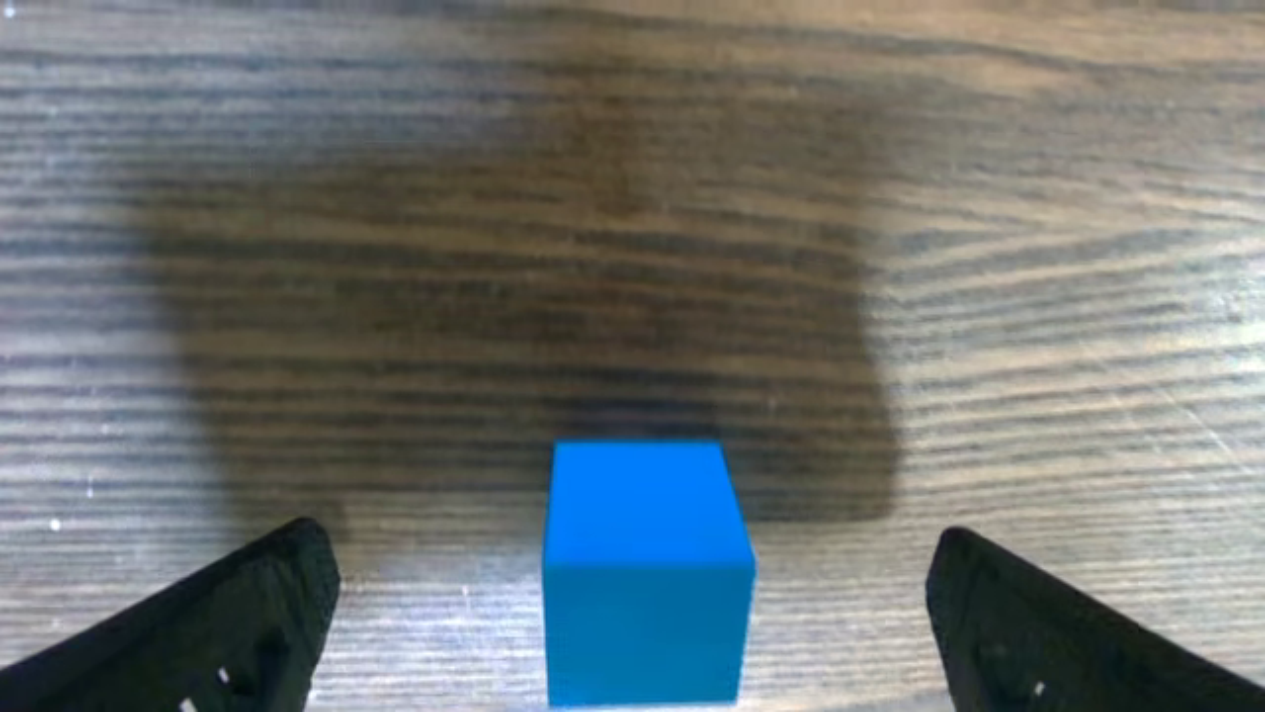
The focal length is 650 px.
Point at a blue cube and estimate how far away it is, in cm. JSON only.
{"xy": [647, 564], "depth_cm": 7.5}
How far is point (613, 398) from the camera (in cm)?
9.5
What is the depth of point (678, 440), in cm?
9.9
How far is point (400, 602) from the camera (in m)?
0.110
